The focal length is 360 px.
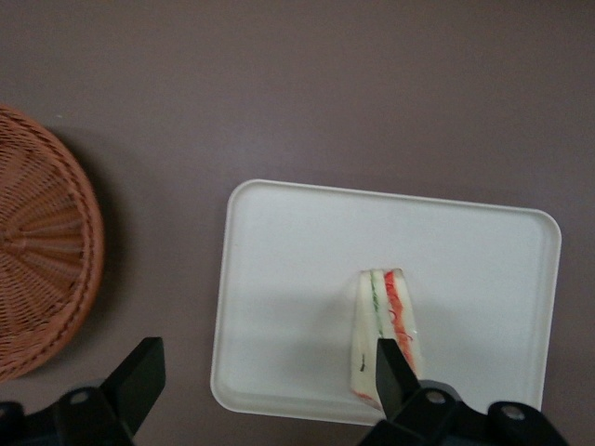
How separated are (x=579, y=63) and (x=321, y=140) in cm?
30.7

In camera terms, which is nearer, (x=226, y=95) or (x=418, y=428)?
(x=418, y=428)

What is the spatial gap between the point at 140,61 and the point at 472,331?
49.2 cm

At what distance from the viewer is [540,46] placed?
410mm

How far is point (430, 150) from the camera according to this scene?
1.352ft

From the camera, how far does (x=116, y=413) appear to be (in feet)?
0.364

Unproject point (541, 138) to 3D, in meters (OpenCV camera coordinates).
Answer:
(0.277, -0.102, 0.411)

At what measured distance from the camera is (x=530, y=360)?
16.27 inches

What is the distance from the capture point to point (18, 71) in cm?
41.1

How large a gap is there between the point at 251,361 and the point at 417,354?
186 millimetres

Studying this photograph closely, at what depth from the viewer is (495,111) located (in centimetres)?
41.1

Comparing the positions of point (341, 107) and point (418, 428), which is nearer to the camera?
point (418, 428)

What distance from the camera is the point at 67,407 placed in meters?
0.100

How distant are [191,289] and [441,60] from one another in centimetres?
38.8

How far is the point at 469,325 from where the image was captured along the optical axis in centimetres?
41.3

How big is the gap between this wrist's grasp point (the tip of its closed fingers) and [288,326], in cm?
25.9

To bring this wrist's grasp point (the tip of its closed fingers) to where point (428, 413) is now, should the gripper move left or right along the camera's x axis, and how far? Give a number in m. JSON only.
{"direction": "right", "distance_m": 0.047}

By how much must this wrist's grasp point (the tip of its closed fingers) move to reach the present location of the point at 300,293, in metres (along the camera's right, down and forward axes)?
(0.013, 0.023, 0.251)

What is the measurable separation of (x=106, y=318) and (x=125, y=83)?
0.892 feet

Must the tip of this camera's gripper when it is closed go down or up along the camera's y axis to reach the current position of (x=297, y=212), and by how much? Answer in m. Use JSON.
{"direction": "up", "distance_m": 0.070}

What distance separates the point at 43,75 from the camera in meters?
0.411

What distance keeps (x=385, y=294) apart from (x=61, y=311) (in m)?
0.351

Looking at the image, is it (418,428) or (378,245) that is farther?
(378,245)

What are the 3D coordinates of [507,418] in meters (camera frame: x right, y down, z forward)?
(0.054, 0.049, 0.093)

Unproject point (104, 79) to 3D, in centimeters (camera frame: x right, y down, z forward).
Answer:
(-22.5, -17.1, 41.1)
